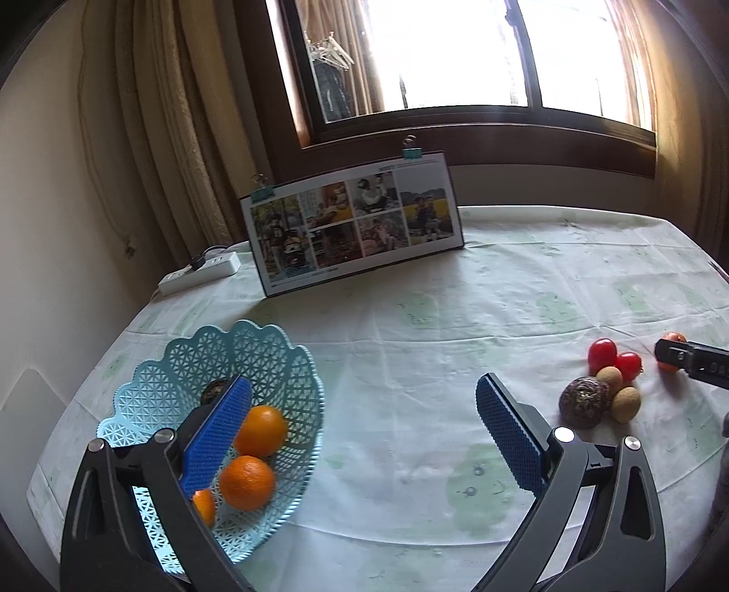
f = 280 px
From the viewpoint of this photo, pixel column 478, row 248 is 0.38 metres away.
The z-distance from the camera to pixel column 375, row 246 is 0.38 metres.
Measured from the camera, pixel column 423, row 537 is 0.12 metres away.
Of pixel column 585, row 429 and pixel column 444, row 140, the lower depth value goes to pixel column 585, row 429.
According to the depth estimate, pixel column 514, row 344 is 0.23 metres from the camera.
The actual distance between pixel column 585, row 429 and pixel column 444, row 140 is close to 0.72 metres.
